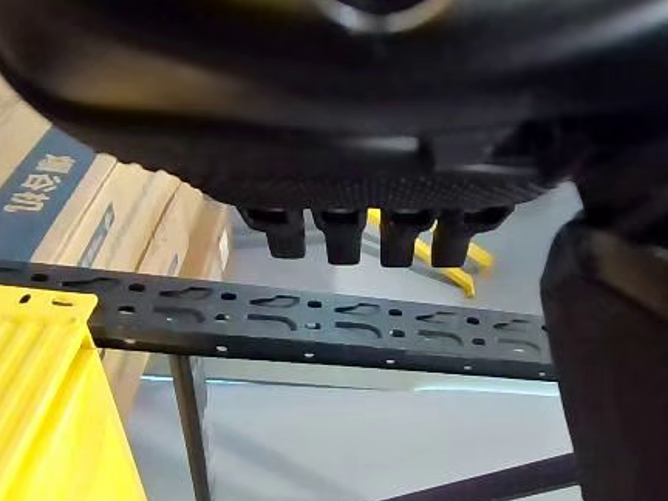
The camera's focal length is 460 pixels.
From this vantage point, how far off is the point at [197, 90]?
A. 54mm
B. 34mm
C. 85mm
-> A
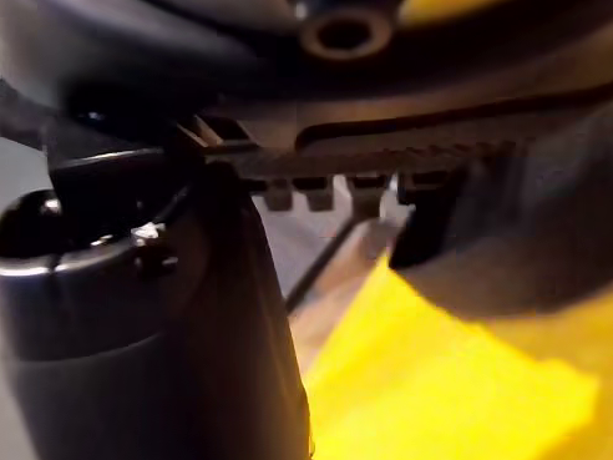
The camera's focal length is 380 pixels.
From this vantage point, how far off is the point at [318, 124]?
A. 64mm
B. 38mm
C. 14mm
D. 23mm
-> A
